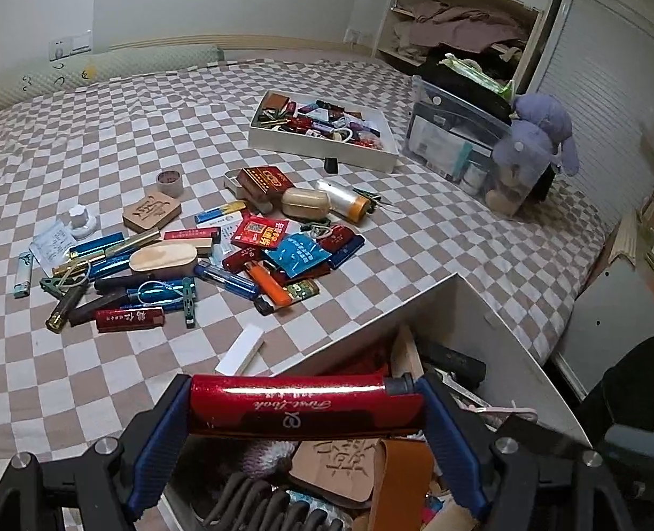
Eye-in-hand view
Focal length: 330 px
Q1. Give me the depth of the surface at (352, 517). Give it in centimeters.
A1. 19.7 centimeters.

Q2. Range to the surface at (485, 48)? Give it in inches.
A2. 42.1 inches.

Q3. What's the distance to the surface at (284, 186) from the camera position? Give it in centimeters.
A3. 49.6 centimeters.

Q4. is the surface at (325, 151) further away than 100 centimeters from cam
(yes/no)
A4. No.

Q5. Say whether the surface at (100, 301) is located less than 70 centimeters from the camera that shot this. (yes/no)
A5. Yes.

